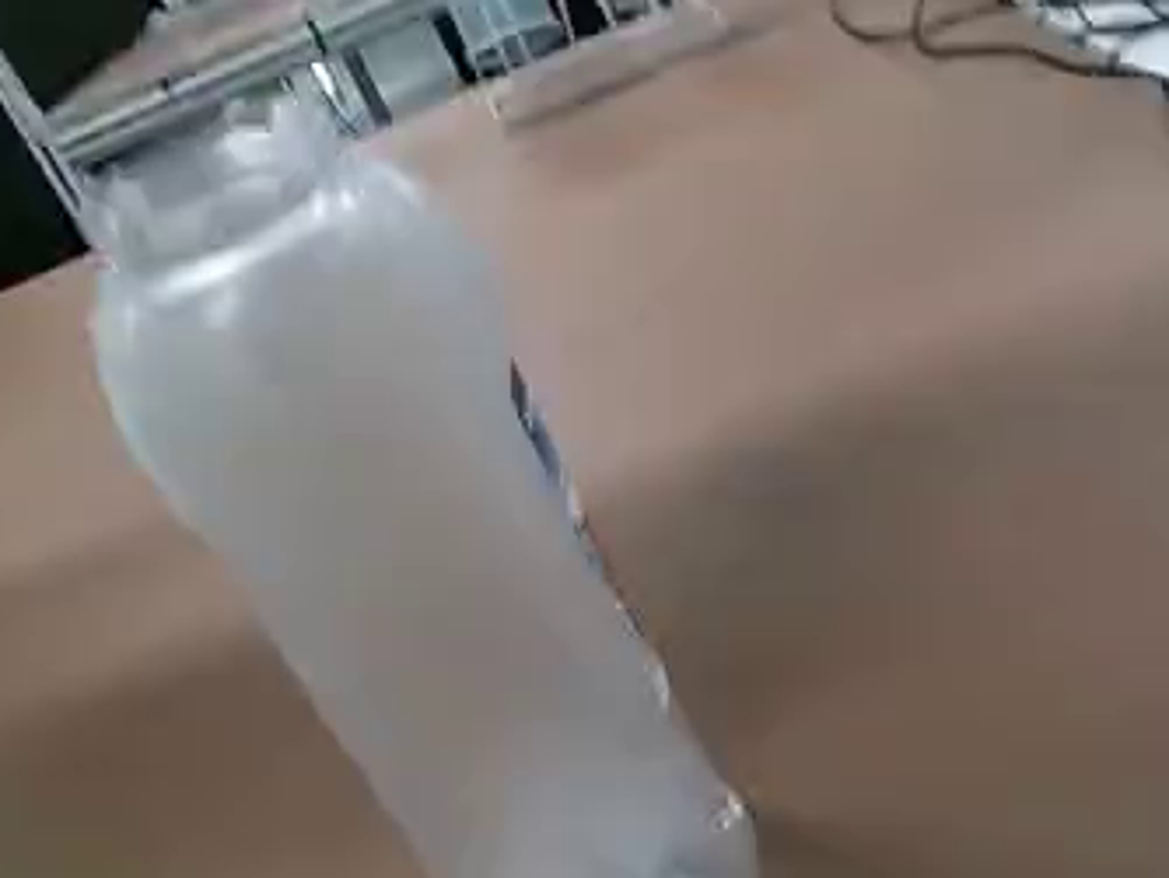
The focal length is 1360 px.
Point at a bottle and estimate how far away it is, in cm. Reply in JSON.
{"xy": [302, 344], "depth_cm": 27.3}
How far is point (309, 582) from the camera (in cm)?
29.7
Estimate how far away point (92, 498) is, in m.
0.833
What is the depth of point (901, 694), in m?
0.425
